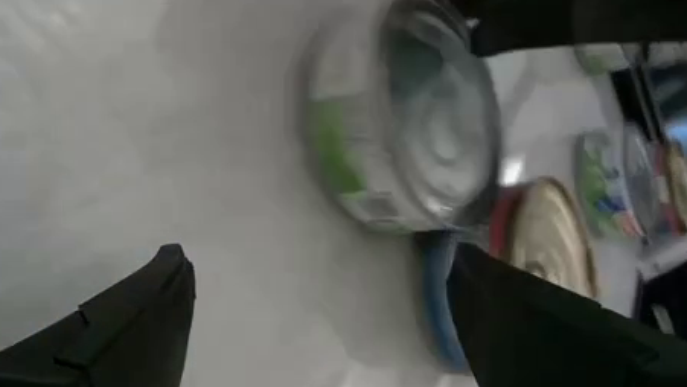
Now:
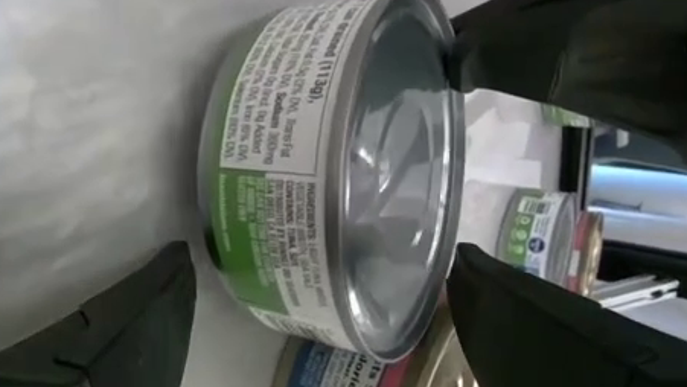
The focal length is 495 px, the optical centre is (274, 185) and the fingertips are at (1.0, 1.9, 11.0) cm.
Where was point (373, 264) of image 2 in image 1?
[437, 174]
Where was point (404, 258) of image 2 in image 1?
[466, 162]
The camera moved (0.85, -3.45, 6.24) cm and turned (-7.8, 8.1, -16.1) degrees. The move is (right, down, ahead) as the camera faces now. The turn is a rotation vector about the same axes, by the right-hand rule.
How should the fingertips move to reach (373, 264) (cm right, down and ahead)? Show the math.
Match in image 1: (437, 174)
Lens distortion: small
With the camera's turn undone = (437, 174) rotated by (7.8, -8.1, 16.1) degrees = (370, 143)
Shift in y = 143 − 264 = -121 px
Pixels from centre = 143 − 185 = -42 px
Depth = (focal length × move down − pixels from centre × move ahead) / shift = (495 × (-3.45) − (-42) × 6.24) / (-121) = (-1707.75 − (-262.08)) / (-121) = -1445.67 / (-121) = 11.9 cm
Right of the camera = (x − centre x) × depth / focal length = (373 − 274) × 11.9 / 495 = 2.4 cm
Down from the camera = (y − centre y) × depth / focal length = (264 − 185) × 11.9 / 495 = 1.9 cm
From the fingertips = (right, down, depth) − fingertips = (2.4, 1.9, 11.9) − (1.0, 1.9, 11.0) = (1.4, 0.0, 0.9) cm
Between the fingers? maybe
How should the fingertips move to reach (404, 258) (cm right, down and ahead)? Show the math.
Match in image 1: (466, 162)
Lens distortion: small
With the camera's turn undone = (466, 162) rotated by (7.8, -8.1, 16.1) degrees = (399, 140)
Shift in y = 140 − 258 = -118 px
Pixels from centre = 140 − 185 = -45 px
Depth = (focal length × move down − pixels from centre × move ahead) / shift = (495 × (-3.45) − (-45) × 6.24) / (-118) = (-1707.75 − (-280.8)) / (-118) = -1426.95 / (-118) = 12.1 cm
Right of the camera = (x − centre x) × depth / focal length = (404 − 274) × 12.1 / 495 = 3.2 cm
Down from the camera = (y − centre y) × depth / focal length = (258 − 185) × 12.1 / 495 = 1.8 cm
From the fingertips = (right, down, depth) − fingertips = (3.2, 1.8, 12.1) − (1.0, 1.9, 11.0) = (2.2, -0.1, 1.1) cm
Between the fingers? maybe
